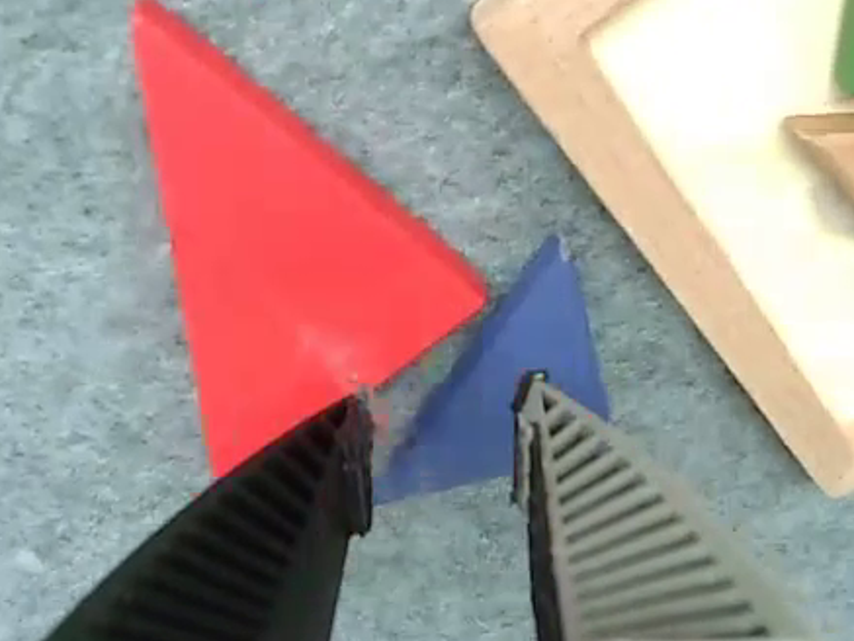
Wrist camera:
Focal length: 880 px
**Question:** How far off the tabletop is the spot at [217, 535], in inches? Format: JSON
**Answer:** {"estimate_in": 2.3}

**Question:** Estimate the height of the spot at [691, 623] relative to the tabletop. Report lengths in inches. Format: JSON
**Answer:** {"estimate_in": 3.0}

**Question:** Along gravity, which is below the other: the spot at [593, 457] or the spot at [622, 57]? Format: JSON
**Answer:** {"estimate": "spot at [622, 57]"}

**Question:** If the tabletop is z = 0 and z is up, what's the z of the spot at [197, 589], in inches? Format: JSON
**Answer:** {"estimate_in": 2.6}

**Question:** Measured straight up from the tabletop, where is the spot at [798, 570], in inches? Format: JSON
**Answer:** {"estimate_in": 0.0}

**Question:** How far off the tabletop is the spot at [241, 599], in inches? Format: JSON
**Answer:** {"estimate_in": 2.6}

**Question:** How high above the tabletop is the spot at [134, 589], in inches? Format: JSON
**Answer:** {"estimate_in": 2.6}

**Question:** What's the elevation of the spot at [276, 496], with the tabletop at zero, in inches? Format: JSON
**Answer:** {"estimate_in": 2.0}

